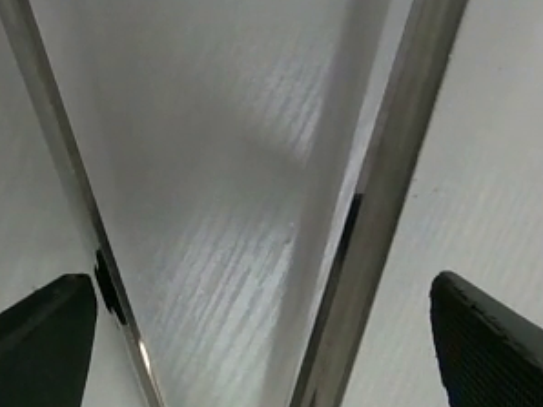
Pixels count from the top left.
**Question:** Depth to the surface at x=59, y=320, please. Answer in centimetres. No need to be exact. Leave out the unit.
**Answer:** 13

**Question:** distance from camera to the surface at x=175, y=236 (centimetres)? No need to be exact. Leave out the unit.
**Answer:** 16

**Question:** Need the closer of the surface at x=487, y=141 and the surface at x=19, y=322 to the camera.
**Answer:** surface at x=19, y=322

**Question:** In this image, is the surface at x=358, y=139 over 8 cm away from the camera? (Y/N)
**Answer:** Y

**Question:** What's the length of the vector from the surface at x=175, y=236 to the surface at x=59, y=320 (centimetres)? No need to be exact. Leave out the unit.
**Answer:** 4

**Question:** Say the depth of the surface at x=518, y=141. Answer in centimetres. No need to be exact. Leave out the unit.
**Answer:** 18

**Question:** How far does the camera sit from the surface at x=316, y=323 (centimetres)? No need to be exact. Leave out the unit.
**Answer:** 18

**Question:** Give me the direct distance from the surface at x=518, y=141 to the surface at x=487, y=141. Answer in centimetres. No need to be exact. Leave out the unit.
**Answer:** 1

